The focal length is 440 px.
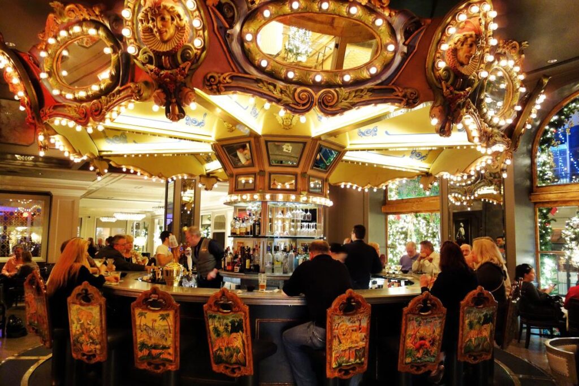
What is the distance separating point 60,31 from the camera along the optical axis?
12.8 feet

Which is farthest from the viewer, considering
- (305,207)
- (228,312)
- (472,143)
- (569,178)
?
(569,178)

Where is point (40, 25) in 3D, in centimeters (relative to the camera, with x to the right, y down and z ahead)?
(-299, -201, 523)

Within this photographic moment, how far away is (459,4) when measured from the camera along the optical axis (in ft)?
11.6

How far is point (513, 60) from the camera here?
4.71m

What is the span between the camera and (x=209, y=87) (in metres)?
3.64

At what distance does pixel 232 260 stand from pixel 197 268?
61cm

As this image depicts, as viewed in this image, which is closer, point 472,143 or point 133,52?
point 133,52

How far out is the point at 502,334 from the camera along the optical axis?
4.53 m

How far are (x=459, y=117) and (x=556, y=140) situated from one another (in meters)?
5.36

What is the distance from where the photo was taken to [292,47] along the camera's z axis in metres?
5.35

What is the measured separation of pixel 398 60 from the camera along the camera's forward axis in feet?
12.7

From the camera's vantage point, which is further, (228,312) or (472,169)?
(472,169)

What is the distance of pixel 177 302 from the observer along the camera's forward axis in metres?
3.98

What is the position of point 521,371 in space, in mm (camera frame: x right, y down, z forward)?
(2618, 2015, 4914)

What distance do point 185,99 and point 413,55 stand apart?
2.02 meters

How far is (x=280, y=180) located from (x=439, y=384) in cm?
309

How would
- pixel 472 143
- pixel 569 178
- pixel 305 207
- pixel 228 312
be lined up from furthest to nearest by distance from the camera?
pixel 569 178 > pixel 305 207 > pixel 472 143 > pixel 228 312

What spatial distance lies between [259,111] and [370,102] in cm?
176

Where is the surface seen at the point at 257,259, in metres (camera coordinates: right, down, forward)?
(-0.44, 0.92, 6.04)

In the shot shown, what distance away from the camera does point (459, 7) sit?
3.55m

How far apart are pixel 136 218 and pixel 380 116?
1775 centimetres

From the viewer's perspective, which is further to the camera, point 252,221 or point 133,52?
point 252,221
